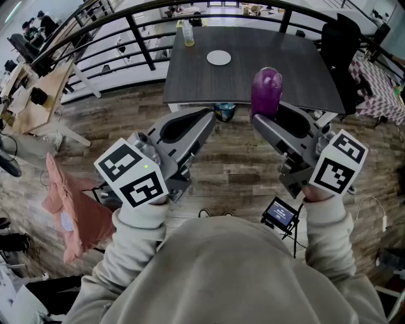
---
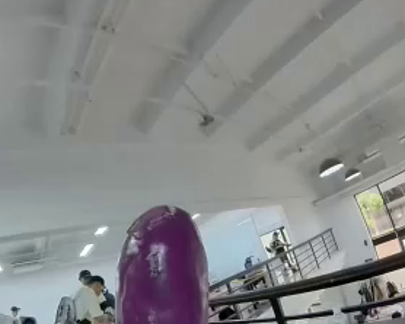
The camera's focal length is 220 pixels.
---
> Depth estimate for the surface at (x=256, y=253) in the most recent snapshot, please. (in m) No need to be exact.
roughly 5.8 m
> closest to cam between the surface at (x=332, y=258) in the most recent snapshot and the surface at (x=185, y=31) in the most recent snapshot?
the surface at (x=185, y=31) in the most recent snapshot
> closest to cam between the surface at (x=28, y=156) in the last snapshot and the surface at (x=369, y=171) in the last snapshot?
the surface at (x=28, y=156) in the last snapshot
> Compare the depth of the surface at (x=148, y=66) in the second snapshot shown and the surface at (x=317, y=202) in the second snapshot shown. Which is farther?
the surface at (x=317, y=202) in the second snapshot shown
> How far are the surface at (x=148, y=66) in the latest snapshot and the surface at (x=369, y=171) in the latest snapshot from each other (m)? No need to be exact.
roughly 7.1 m
